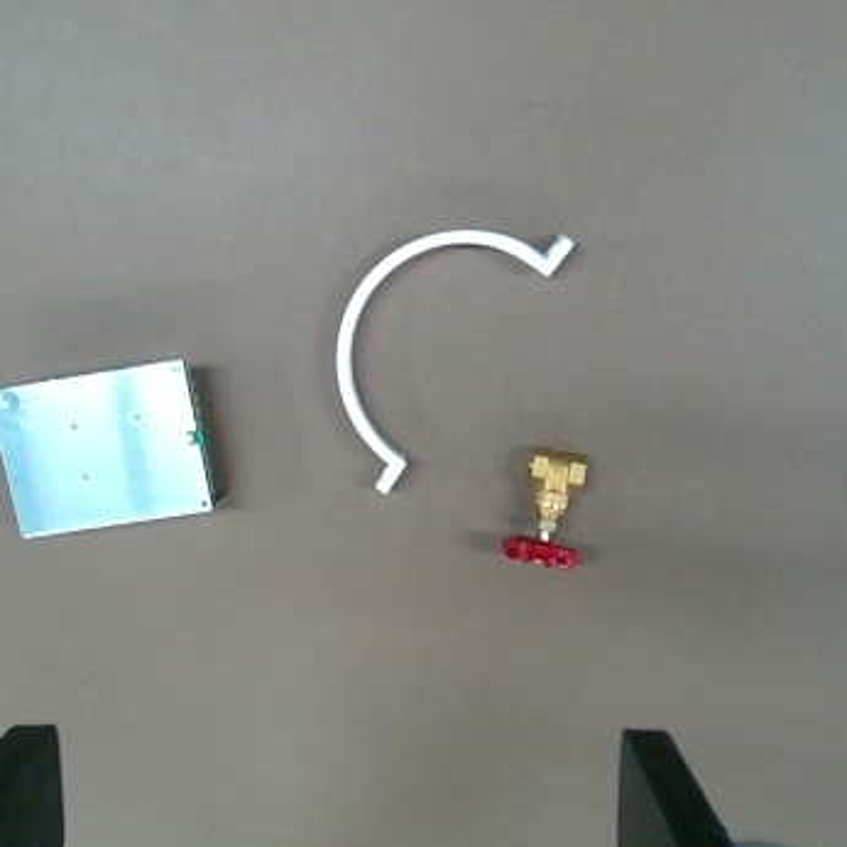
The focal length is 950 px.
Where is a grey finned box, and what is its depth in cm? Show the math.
Pixel: (101, 449)
Edges: (6, 466), (204, 434)
Size in pixels = sqrt((204 - 6)^2 + (466 - 434)^2) = 201 px
Actual size ≈ 13.1 cm
Distance from the camera = focal length * actual size / size in pixels = 950 * 13.1 / 201 = 61.9 cm
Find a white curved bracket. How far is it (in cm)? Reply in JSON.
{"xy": [542, 263], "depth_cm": 58.3}
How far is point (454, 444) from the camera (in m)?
0.627
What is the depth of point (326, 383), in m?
0.624
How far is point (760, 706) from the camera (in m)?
0.651
